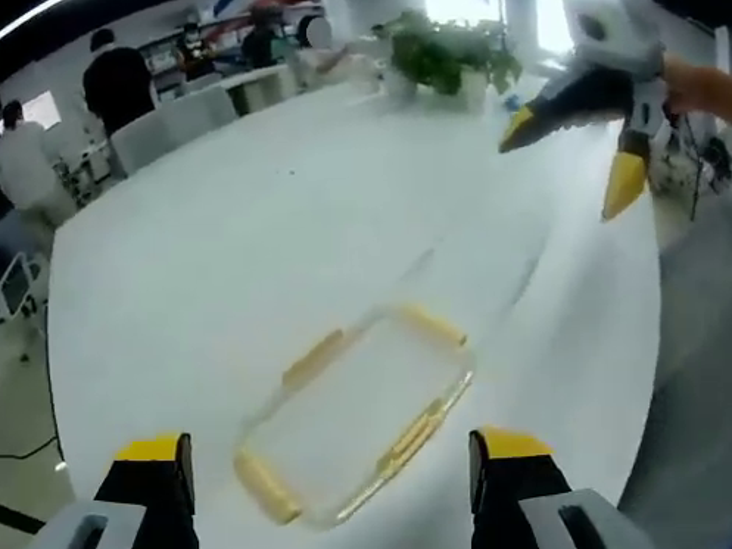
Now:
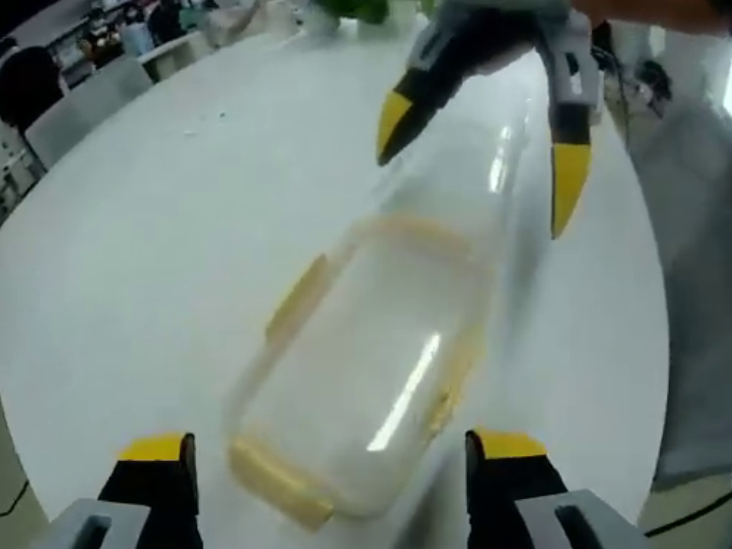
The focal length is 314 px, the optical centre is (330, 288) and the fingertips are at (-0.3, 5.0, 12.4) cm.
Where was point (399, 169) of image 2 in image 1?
[430, 257]
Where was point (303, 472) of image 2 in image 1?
[287, 485]
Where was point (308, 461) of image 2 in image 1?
[293, 477]
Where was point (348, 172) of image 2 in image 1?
[395, 244]
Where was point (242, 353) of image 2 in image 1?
[263, 388]
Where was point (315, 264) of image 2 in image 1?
[331, 336]
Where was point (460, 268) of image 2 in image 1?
[449, 358]
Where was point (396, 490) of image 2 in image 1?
[350, 515]
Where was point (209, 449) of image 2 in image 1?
[221, 451]
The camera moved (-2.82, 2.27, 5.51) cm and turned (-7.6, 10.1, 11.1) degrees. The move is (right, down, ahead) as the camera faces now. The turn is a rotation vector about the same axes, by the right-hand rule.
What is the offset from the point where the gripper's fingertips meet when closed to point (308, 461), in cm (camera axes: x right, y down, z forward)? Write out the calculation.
In image 1: (293, 477)
Lens distortion: too large to triangulate
Depth ≈ 14.8 cm
Right of the camera ≈ -1.2 cm
Down from the camera ≈ 9.2 cm
Offset = (right, down, depth) - fingertips = (-1.2, 9.2, 14.8) - (-0.3, 5.0, 12.4) = (-0.9, 4.2, 2.4) cm
Between the fingers? no
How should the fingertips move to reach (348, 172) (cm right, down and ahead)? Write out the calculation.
In image 1: (395, 244)
Lens distortion: too large to triangulate
Depth ≈ 27.2 cm
Right of the camera ≈ 1.6 cm
Down from the camera ≈ -10.6 cm
Offset = (right, down, depth) - fingertips = (1.6, -10.6, 27.2) - (-0.3, 5.0, 12.4) = (1.9, -15.6, 14.8) cm
Between the fingers? no
